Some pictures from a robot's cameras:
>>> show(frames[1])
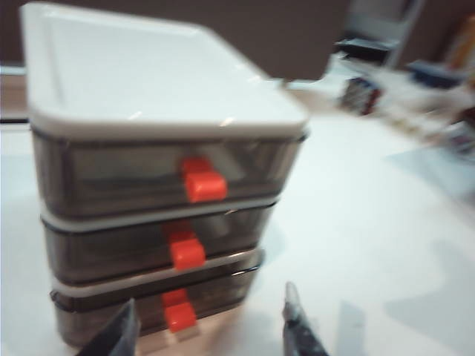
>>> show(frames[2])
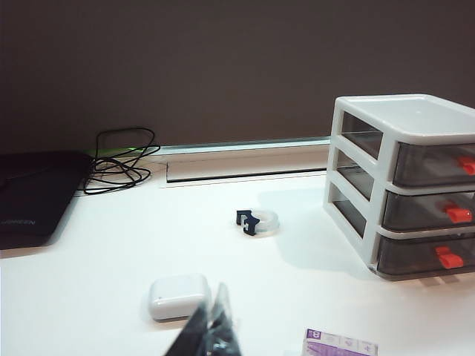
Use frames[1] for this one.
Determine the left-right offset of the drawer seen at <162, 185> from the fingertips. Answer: Left 3.1 cm.
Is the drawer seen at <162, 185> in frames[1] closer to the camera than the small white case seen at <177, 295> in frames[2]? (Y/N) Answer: Y.
